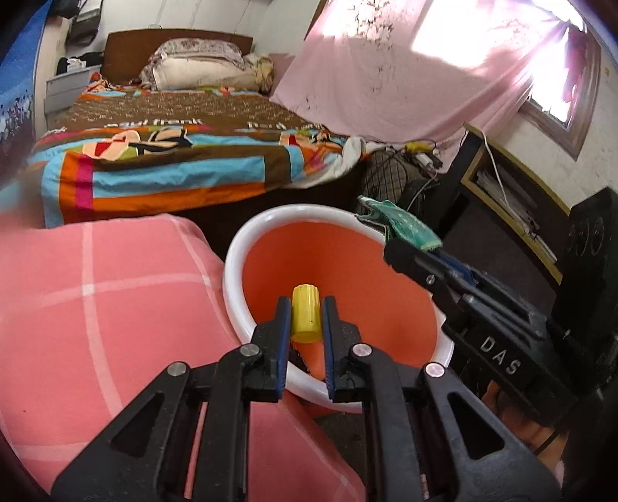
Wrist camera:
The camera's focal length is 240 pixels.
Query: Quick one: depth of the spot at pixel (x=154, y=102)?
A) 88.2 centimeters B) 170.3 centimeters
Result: A
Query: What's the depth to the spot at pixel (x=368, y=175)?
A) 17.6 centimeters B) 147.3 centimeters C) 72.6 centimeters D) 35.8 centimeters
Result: C
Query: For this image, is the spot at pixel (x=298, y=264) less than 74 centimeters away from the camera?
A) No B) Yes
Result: B
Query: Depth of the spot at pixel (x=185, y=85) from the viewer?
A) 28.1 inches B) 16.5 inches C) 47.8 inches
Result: C
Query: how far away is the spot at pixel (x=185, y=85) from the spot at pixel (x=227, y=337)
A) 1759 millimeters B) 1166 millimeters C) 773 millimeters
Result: A
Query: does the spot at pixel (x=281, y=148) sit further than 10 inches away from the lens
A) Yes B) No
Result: A
